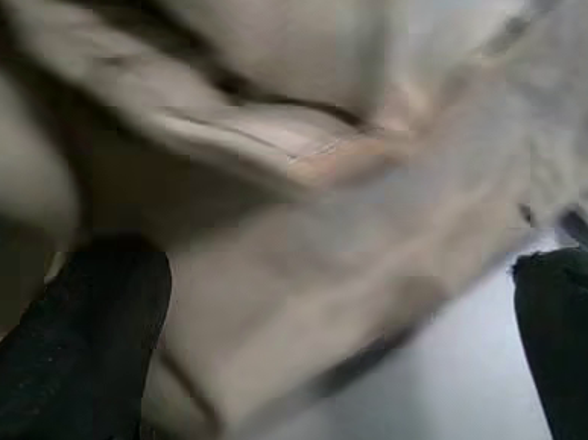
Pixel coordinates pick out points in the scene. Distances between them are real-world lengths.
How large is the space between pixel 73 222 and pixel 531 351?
0.071 meters

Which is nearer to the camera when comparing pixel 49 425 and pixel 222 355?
pixel 49 425

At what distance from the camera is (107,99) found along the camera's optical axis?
0.072m

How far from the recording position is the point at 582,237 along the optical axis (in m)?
0.179

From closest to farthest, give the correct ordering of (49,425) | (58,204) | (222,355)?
(49,425), (58,204), (222,355)

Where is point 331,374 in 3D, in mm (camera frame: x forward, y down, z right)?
(148, 37, 9)

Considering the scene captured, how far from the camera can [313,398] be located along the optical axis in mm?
144

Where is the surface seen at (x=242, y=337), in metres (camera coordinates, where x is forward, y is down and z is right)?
(0.121, 0.023, -0.010)

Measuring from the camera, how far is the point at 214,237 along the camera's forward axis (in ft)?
0.356

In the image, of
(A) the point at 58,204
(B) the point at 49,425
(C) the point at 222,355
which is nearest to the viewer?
(B) the point at 49,425

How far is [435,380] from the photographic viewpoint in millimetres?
154

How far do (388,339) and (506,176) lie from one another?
5.4cm

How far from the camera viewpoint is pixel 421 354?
0.517 feet

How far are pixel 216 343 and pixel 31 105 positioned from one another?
0.186ft

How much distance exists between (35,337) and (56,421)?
0.011 m

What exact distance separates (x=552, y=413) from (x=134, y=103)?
0.070 metres

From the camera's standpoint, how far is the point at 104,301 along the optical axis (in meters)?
0.073

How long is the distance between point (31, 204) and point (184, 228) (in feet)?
0.087

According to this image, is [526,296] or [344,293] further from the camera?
[344,293]

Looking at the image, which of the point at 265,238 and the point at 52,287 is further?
the point at 265,238

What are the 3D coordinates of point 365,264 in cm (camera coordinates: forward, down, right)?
(13.8, 1.0, 1.6)

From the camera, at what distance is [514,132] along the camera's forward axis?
6.53 inches

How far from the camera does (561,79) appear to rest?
6.90 inches
